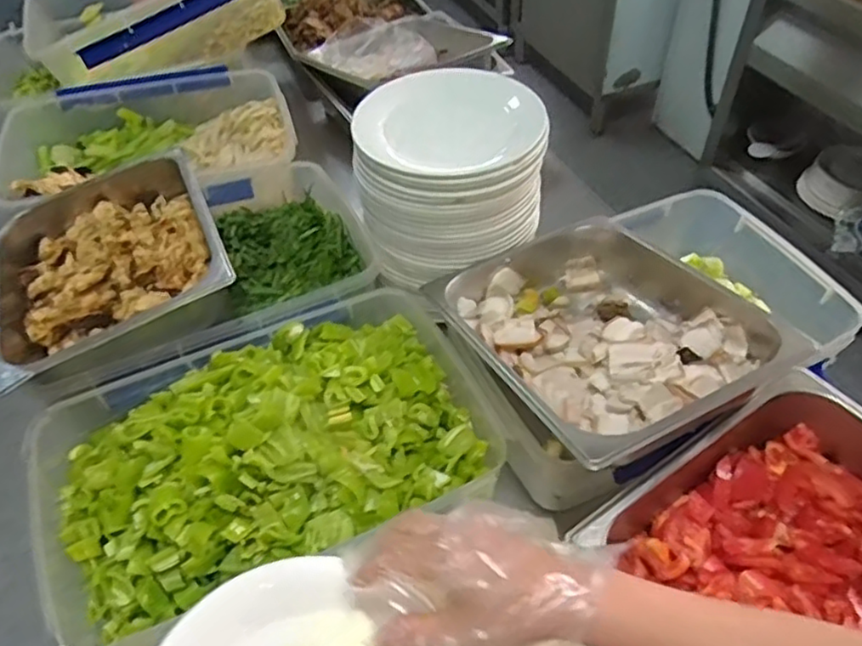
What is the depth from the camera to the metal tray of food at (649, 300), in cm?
75.3
